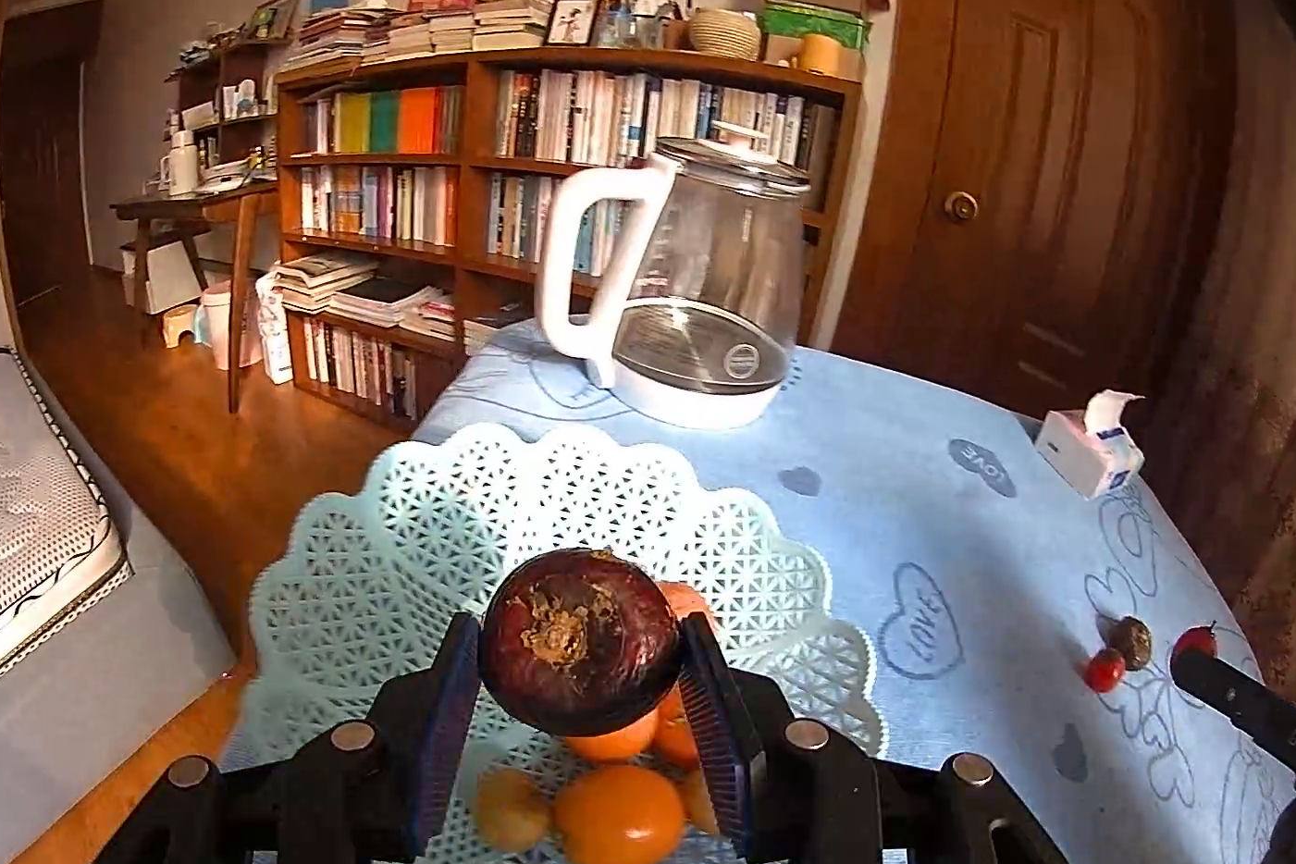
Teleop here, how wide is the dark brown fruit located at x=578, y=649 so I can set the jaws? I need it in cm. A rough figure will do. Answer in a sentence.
The dark brown fruit located at x=578, y=649 is approximately 4 centimetres in width.
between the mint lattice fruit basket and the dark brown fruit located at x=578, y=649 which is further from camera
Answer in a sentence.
Of the mint lattice fruit basket and the dark brown fruit located at x=578, y=649, the more distant from the viewpoint is the mint lattice fruit basket.
